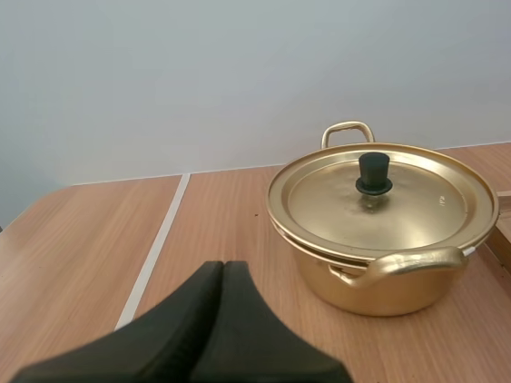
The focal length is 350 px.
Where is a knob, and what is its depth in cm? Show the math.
Pixel: (373, 173)
Endpoints: (373, 152), (373, 195)
Size in the image = 195 - 152 = 43 px
True size ≈ 3.3 cm
Distance = focal length * true size / size in the image = 350 * 3.3 / 43 = 26.9 cm
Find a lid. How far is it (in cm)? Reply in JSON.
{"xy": [419, 198], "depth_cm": 26.4}
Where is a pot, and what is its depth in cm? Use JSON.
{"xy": [375, 294], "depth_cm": 23.7}
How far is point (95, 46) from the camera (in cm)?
42.3
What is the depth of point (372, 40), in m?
0.412
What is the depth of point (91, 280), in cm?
33.7
